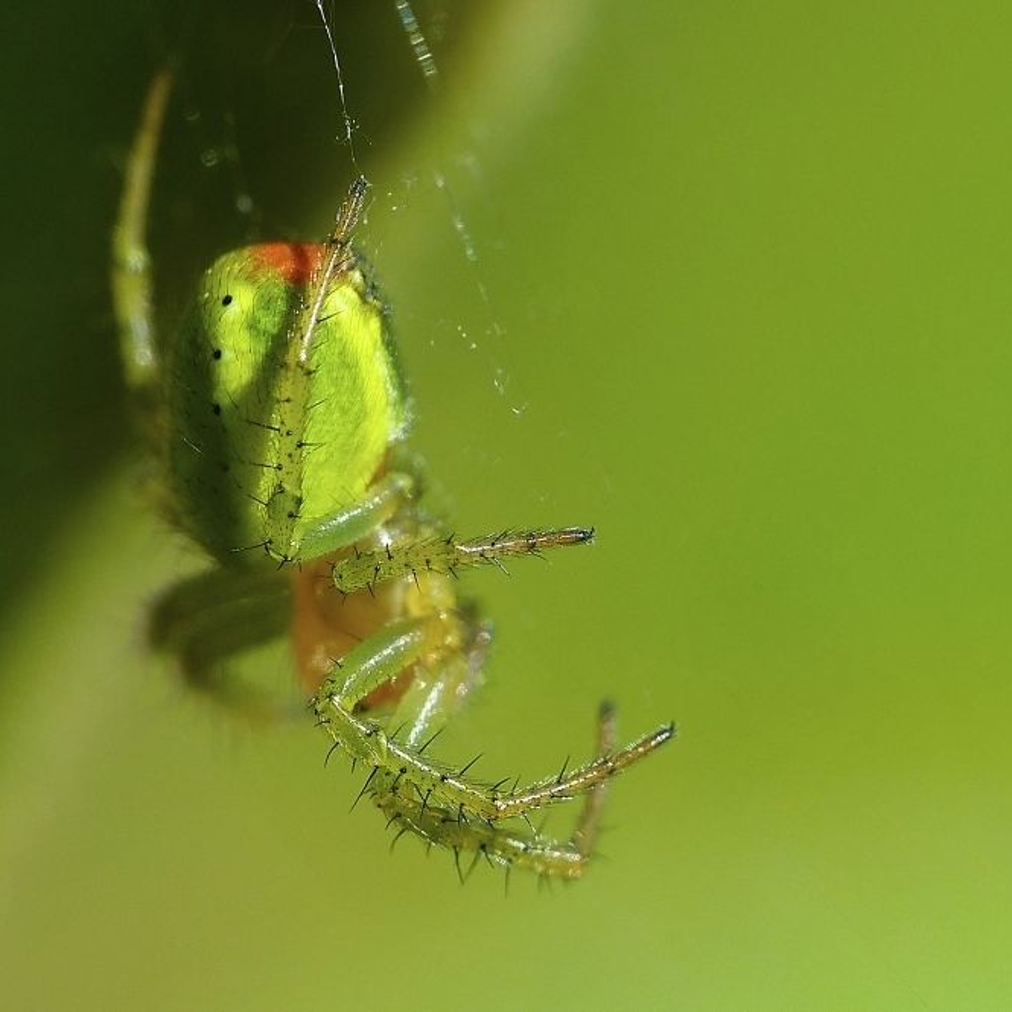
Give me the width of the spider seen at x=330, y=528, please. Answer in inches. 0.2 in
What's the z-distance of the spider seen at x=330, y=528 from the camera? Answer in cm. 2.5 cm
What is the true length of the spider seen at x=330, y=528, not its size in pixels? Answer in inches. 0.4 in
